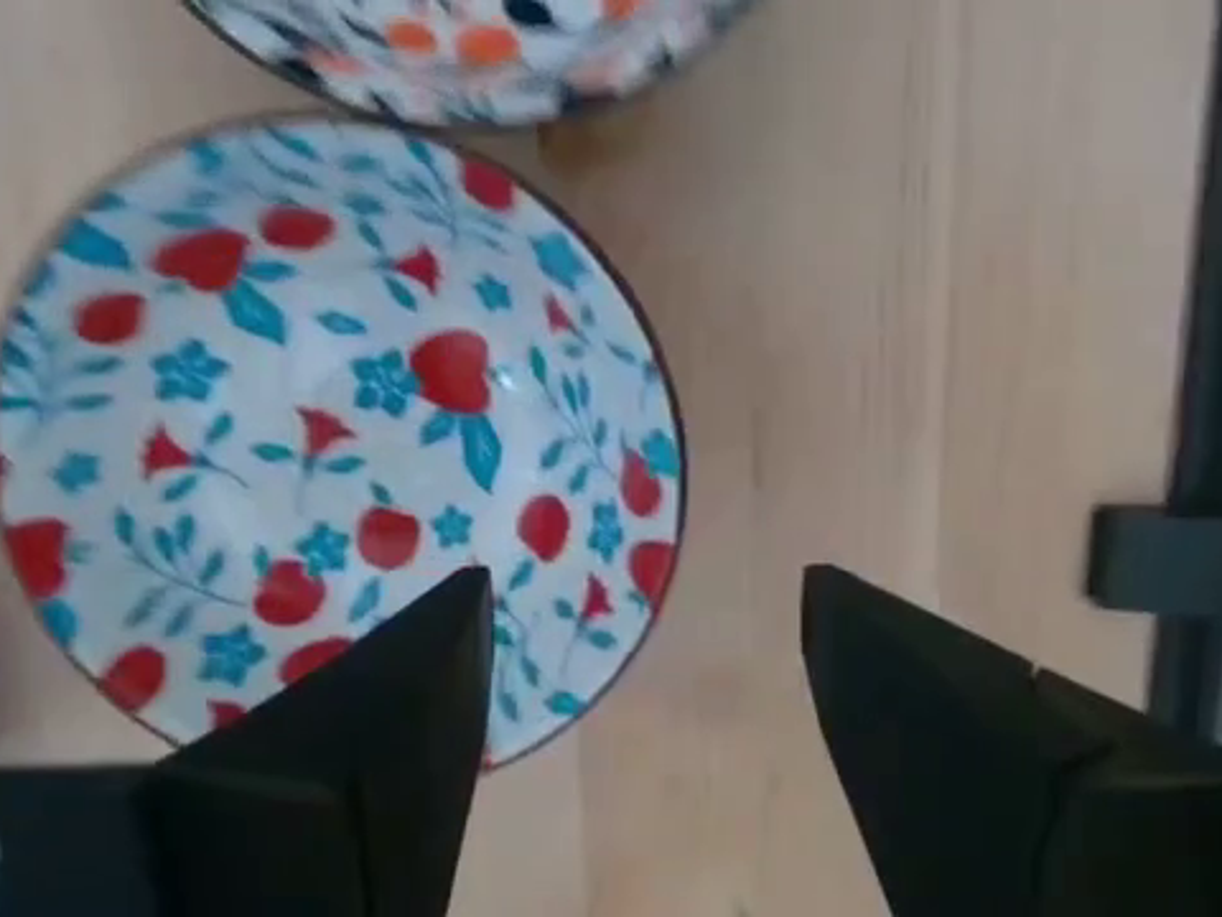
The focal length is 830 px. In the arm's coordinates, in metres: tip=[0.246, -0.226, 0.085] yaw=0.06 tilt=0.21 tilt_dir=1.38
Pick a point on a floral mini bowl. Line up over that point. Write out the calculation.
Floral mini bowl: pixel (332, 398)
Spot straight below the gripper: (617, 522)
Offset right in the picture ≈ -0.064 m
Offset up in the picture ≈ 0.023 m
Picture right, in the arm's axes = (cos(yaw), sin(yaw)) = (cos(0.06), sin(0.06)) = (0.998, 0.060)
Picture up, in the arm's axes = (-sin(yaw), cos(yaw)) = (-0.060, 0.998)
Move = offset right * picture right + offset up * picture up = -0.064 * (0.998, 0.060) + 0.023 * (-0.060, 0.998) = (-0.065, 0.019) m
New position = tip + move = (0.246, -0.226) + (-0.065, 0.019) = (0.181, -0.207) m
Length of the move = sqrt((-0.065)^2 + 0.019^2) = 0.068 m
Lined up to begin with (within 0.02 m)? 0.068 >= 0.02, so no
